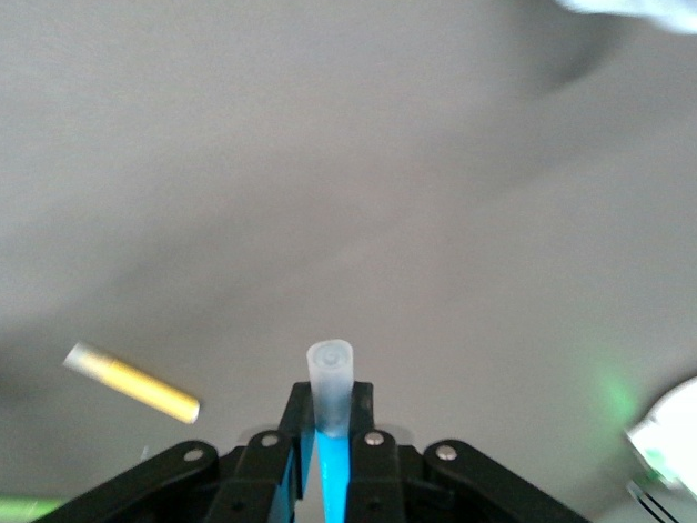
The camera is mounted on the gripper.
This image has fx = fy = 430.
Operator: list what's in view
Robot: Black gripper, marker-like sticks, bright white objects at the right
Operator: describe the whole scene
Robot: A black gripper at the bottom holds a blue stick with a translucent whitish end over a plain grey surface. A yellow stick with a whitish end lies to the left, and part of a green one shows at the bottom left edge. Bright white objects are cut off at the top right and right edges, the lower one with a green tint near it.
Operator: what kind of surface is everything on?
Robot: Plain, smooth grey surface
Operator: How far is the point at <662, 24> from me, looking through this camera?
Robot: That's 29.4 cm.
